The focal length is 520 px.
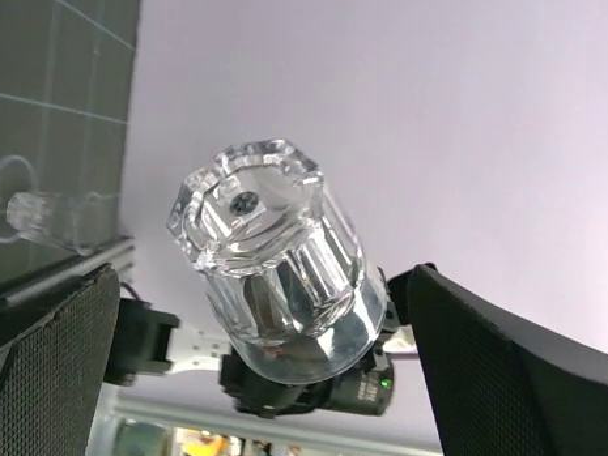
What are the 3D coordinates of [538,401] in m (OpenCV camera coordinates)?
(0.035, 0.026, 0.079)

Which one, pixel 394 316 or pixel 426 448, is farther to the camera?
pixel 426 448

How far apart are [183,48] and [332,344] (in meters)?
0.69

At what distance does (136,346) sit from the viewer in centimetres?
51.3

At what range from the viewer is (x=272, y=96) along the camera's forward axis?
31.41 inches

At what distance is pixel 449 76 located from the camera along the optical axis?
790 millimetres

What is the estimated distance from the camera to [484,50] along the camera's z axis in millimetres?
783

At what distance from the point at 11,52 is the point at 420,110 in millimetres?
571

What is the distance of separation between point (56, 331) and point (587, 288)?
0.90m

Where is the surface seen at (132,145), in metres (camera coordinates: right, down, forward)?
(-0.275, -0.132, 0.805)

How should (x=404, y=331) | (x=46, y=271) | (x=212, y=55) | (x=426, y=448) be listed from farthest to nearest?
(x=426, y=448)
(x=212, y=55)
(x=46, y=271)
(x=404, y=331)

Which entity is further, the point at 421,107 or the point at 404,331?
the point at 421,107

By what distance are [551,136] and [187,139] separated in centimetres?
56.5

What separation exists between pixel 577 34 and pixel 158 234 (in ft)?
2.35

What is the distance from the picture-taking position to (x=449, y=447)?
116 millimetres

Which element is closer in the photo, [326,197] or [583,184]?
[326,197]

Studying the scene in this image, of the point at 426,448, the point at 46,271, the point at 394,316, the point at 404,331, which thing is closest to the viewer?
the point at 394,316

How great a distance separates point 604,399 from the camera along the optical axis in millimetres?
64

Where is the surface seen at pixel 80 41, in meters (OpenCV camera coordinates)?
(-0.256, -0.214, 0.564)

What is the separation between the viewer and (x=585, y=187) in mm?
813

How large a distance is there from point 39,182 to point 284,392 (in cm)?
34.0

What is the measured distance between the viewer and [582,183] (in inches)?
31.99

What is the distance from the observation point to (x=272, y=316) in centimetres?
19.5
